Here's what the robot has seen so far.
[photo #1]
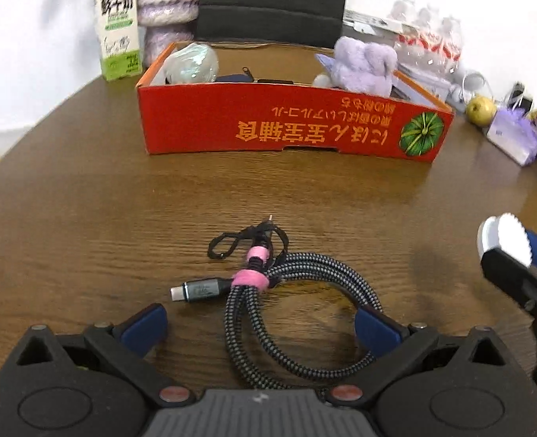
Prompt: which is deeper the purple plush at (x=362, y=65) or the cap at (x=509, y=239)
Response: The purple plush.

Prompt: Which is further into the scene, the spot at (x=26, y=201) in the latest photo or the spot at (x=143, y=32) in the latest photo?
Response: The spot at (x=143, y=32) in the latest photo.

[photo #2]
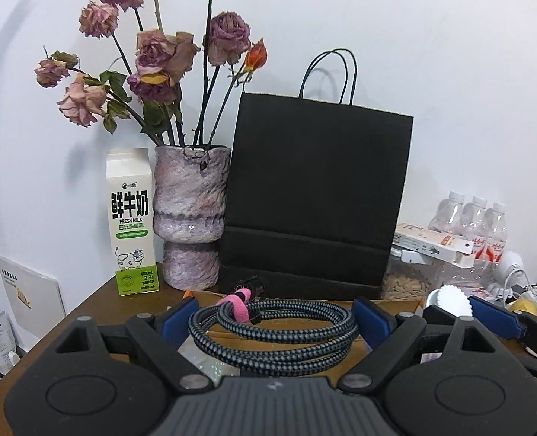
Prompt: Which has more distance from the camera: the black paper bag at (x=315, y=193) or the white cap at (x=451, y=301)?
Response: The black paper bag.

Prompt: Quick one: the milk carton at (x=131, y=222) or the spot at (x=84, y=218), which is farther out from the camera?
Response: The spot at (x=84, y=218).

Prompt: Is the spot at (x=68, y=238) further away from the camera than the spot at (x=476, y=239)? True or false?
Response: True.

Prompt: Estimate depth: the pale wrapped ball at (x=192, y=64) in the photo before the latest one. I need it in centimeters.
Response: Roughly 27.3 cm.

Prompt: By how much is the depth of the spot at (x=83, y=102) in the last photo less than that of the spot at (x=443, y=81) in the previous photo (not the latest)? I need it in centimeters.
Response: 19.3 cm.

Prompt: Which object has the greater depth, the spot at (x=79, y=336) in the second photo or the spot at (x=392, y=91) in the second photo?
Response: The spot at (x=392, y=91) in the second photo.

